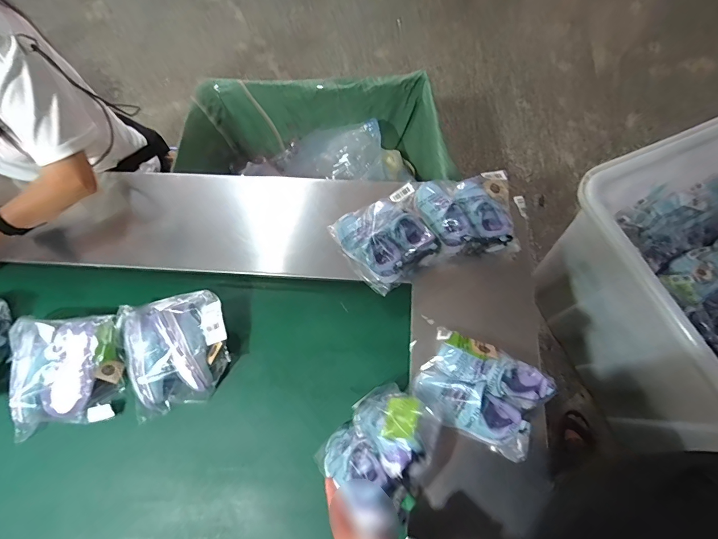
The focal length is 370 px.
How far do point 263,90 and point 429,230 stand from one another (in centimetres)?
72.7

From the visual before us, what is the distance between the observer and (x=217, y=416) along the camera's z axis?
0.727 meters

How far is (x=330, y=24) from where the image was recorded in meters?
2.060

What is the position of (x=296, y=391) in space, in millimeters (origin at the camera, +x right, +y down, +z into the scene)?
(-123, 239, 723)

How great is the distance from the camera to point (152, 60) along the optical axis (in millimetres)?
2059

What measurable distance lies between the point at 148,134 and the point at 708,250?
5.592 ft

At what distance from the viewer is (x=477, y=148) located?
1.757 m

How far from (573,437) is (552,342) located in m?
0.338

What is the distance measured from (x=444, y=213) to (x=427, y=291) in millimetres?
162

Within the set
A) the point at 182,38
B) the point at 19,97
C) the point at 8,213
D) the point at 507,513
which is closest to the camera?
the point at 507,513

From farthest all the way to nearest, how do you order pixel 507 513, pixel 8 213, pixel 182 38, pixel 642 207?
pixel 182 38
pixel 642 207
pixel 8 213
pixel 507 513

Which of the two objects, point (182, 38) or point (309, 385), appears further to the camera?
point (182, 38)

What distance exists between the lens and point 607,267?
97.3cm

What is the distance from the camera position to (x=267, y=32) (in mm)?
2041

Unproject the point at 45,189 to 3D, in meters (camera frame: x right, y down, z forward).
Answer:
(-0.637, -0.163, 0.764)

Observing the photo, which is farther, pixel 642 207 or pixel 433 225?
pixel 642 207

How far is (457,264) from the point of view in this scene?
786 millimetres

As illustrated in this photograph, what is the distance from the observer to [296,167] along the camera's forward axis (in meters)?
1.277

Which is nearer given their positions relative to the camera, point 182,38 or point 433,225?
point 433,225

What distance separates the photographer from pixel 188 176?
0.871 metres

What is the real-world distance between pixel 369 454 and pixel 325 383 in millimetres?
192

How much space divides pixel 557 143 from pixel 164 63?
83.70 inches

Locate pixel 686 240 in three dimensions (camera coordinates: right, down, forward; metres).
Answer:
(1.027, -0.091, 1.138)
